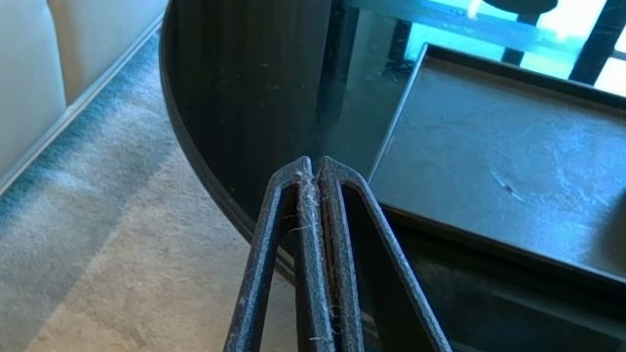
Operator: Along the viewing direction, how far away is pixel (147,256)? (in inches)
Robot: 40.1
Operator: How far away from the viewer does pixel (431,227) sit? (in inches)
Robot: 19.6
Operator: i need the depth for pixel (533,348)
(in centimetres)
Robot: 44.3
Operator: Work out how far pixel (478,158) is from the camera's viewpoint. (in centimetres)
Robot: 57.7
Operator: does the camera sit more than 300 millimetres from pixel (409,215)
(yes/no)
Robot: Yes.
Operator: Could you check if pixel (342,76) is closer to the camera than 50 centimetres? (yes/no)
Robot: No.
